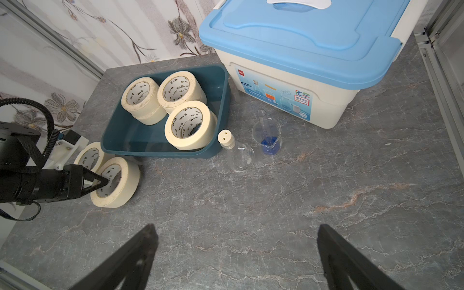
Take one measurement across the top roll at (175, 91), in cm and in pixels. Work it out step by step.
Real size ≈ 12.2 cm
Edge pixels: (157, 97), (199, 85)
Size in the image = √((199 − 157)² + (97 − 85)²) = 44 px
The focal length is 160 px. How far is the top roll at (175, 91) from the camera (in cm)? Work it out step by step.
Distance from the camera = focal length × real size ÷ size in the image = 160 × 12.2 ÷ 44 = 44.4 cm
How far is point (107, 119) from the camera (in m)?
0.61
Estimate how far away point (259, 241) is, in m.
0.31
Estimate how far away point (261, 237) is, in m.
0.32
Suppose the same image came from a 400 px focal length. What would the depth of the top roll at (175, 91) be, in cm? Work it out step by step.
Distance from the camera = focal length × real size ÷ size in the image = 400 × 12.2 ÷ 44 = 110.9 cm
